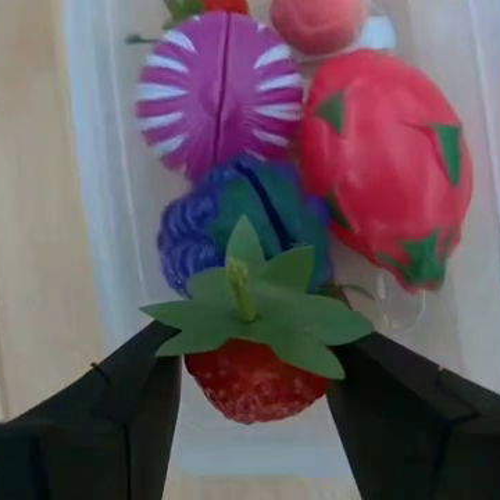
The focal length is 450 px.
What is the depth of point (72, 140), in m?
0.188
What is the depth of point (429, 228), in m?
0.119
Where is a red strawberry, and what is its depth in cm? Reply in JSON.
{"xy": [257, 389], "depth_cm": 8.3}
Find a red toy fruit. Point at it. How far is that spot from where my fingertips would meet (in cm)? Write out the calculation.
Where the fingertips would meet: pixel (249, 328), depth ≈ 10.9 cm
Red toy fruit: pixel (388, 161), depth ≈ 11.7 cm
Ahead = object depth − fingertip depth = 11.7 − 10.9 = 0.8 cm
Right of the fingertips ≈ 3.7 cm
Down from the fingertips ≈ -4.2 cm
Straight-line distance = √(ahead² + right² + down²) = √(0.8² + 3.7² + (-4.2)²) = 5.7 cm
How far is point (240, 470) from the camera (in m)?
0.176
